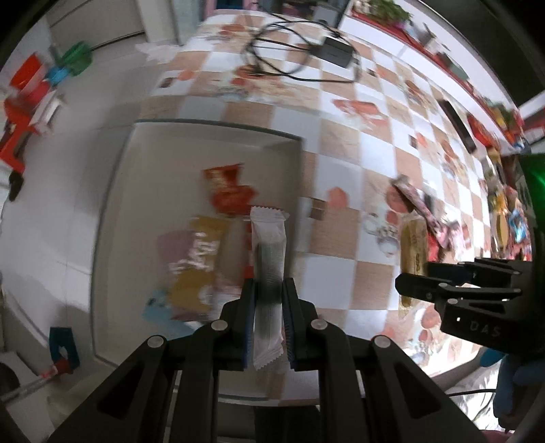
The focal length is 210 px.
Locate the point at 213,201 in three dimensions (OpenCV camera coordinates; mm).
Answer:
(-54, -30, 203)

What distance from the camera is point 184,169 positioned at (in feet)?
0.727

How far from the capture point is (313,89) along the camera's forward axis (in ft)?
0.876

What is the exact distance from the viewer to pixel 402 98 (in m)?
0.298

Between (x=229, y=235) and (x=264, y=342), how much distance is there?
12.1cm

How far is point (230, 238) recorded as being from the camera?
0.712 feet

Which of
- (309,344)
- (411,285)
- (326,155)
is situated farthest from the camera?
(326,155)

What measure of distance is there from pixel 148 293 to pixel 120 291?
1.58 inches

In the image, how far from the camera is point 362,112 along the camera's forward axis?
0.894 feet

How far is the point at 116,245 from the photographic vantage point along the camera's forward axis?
197 millimetres

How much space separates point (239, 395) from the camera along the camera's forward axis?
0.548 ft

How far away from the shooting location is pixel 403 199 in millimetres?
262

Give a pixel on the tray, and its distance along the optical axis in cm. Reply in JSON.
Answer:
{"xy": [112, 204], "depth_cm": 19.6}

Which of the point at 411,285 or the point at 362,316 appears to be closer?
the point at 411,285

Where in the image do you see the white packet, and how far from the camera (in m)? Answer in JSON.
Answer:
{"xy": [268, 258], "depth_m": 0.111}

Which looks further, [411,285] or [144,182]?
[144,182]

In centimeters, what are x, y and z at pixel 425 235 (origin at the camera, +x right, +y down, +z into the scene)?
(14.6, 0.3, 15.4)

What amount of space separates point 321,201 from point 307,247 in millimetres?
58

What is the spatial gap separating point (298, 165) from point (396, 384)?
21.6 centimetres
